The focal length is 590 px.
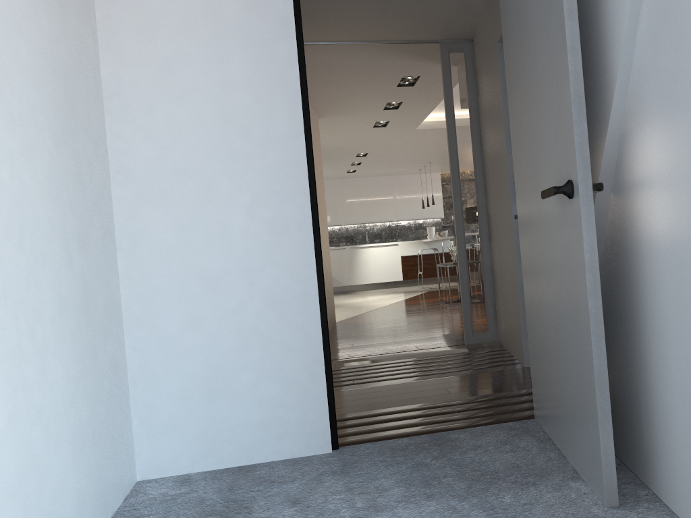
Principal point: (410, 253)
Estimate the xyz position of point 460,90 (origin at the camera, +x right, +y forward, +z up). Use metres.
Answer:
(0.41, 4.90, 1.35)

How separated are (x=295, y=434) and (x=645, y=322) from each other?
1460mm

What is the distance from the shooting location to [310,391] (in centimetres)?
247

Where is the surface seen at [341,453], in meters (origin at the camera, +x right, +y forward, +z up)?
(-0.29, 2.46, -0.83)

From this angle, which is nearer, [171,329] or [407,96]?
[171,329]

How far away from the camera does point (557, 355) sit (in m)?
2.19

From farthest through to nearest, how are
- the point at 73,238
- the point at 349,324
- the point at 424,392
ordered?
the point at 349,324
the point at 424,392
the point at 73,238

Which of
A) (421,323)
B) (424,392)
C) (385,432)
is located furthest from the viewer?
(421,323)

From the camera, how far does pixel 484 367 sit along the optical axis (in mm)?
3910

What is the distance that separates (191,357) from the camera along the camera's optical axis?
238cm

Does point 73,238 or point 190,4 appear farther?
point 190,4

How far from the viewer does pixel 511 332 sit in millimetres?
4243

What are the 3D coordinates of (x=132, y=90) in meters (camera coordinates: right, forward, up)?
(-1.10, 2.35, 0.64)

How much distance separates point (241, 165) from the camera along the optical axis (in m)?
2.43

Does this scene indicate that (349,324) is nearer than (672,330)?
No

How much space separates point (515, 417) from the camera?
9.03 feet

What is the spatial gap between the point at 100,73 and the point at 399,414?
2.01 metres

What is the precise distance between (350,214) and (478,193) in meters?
8.46

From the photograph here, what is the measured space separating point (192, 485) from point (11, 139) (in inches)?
54.6

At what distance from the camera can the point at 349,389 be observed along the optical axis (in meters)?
3.62

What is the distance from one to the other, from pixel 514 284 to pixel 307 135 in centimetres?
196

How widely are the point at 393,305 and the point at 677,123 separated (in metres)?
7.62

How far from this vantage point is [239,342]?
2.42m
